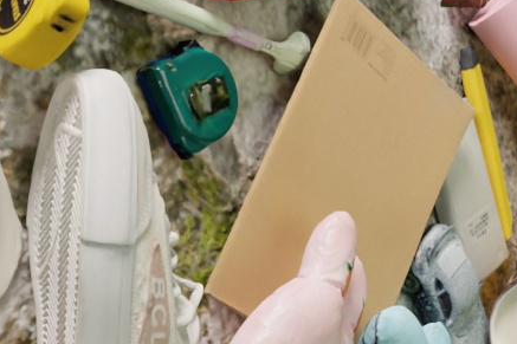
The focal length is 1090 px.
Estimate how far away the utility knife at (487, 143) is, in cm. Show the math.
Opposite edges: (465, 47), (508, 239)
Physical span across the view ≈ 15.1 cm
Apparent span = √((508 - 465)² + (239 - 47)²) = 197 px
Distance from the camera = focal length × physical span / apparent span = 1090 × 15.1 / 197 = 83.5 cm
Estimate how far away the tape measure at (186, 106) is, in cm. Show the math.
Opposite edges: (166, 55), (219, 139)
Physical span across the view ≈ 5.6 cm
Apparent span = √((219 - 166)² + (139 - 55)²) = 99 px
Distance from the camera = focal length × physical span / apparent span = 1090 × 5.6 / 99 = 61.7 cm
